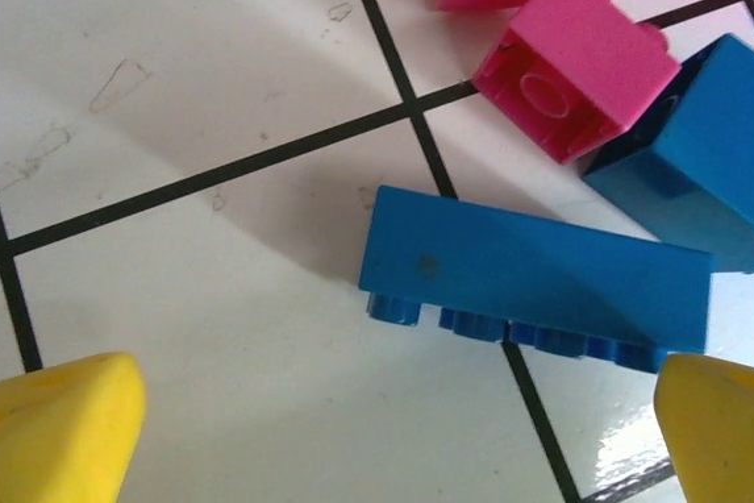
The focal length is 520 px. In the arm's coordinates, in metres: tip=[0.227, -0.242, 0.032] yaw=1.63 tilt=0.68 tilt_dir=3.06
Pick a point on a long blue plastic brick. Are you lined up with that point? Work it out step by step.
Long blue plastic brick: at (538, 283)
Spot straight below the gripper: (385, 363)
Gap right in the picture ≈ 0.024 m
Gap up in the picture ≈ 0.017 m
Picture right, in the arm's axes = (cos(yaw), sin(yaw)) = (cos(1.63), sin(1.63)) = (-0.059, 0.998)
Picture up, in the arm's axes = (-sin(yaw), cos(yaw)) = (-0.998, -0.059)
Move = gap right × picture right + gap up × picture up = 0.024 × (-0.059, 0.998) + 0.017 × (-0.998, -0.059) = (-0.018, 0.023) m
Goal = tip + move = (0.227, -0.242) + (-0.018, 0.023) = (0.209, -0.219) m
Length of the move = √((-0.018)² + 0.023²) = 0.029 m
Lined up (within 0.02 m)? 0.029 ≥ 0.02, so no
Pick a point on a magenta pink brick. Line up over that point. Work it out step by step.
Magenta pink brick: at (571, 69)
Spot straight below the gripper: (385, 363)
Gap right in the picture ≈ 0.032 m
Gap up in the picture ≈ 0.057 m
Picture right, in the arm's axes = (cos(yaw), sin(yaw)) = (cos(1.63), sin(1.63)) = (-0.059, 0.998)
Picture up, in the arm's axes = (-sin(yaw), cos(yaw)) = (-0.998, -0.059)
Move = gap right × picture right + gap up × picture up = 0.032 × (-0.059, 0.998) + 0.057 × (-0.998, -0.059) = (-0.059, 0.029) m
Goal = tip + move = (0.227, -0.242) + (-0.059, 0.029) = (0.168, -0.213) m
Length of the move = √((-0.059)² + 0.029²) = 0.066 m
Already lined up (within 0.02 m)? 0.066 ≥ 0.02, so no
